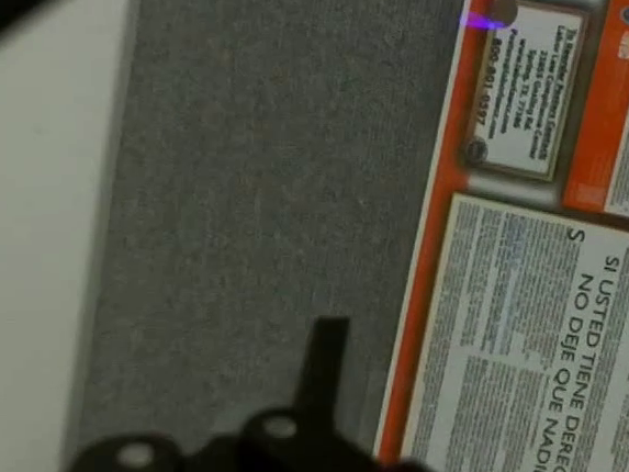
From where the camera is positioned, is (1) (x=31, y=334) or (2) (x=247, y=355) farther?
(1) (x=31, y=334)

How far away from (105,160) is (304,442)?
28.8cm

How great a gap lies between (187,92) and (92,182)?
6.2 cm

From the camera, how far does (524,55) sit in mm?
313

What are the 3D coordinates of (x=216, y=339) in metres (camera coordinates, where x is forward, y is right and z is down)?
(0.370, -0.043, 0.047)

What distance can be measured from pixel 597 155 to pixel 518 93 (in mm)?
40

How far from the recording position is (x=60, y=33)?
1.247 feet

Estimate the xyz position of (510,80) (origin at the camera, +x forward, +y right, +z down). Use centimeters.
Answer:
(31.6, 7.9, -6.2)

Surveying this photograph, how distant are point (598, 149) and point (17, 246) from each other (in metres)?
0.266

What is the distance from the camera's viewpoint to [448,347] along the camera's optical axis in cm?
33.8

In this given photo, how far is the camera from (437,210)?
0.333 m

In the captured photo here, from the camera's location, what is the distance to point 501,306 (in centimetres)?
32.9

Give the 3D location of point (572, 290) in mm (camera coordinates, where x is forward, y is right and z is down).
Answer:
(318, 105, 22)

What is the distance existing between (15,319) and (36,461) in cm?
7.0

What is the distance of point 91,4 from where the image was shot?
374 mm

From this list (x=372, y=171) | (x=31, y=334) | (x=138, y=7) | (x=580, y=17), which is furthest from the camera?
(x=31, y=334)

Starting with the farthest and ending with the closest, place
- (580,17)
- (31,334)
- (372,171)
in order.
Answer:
(31,334), (372,171), (580,17)

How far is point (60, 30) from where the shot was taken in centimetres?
38.0

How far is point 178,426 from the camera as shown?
38.1 cm

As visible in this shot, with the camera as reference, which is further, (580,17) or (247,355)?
(247,355)

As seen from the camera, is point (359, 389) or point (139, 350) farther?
point (139, 350)

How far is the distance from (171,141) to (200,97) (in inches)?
0.93

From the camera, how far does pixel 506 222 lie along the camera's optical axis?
324 millimetres
